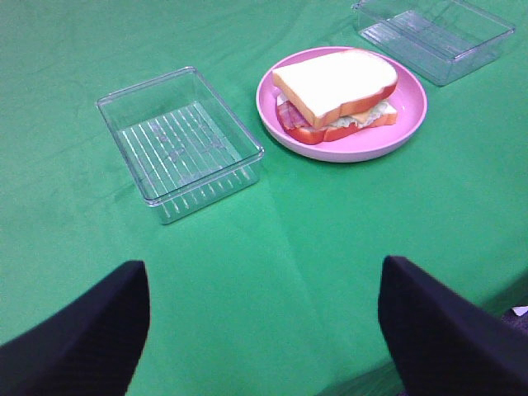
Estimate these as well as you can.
* **the bread slice at pixel (332, 86) range from camera:** 48.9 cm
* **the bread slice at pixel (332, 86) width estimate:** 13.5 cm
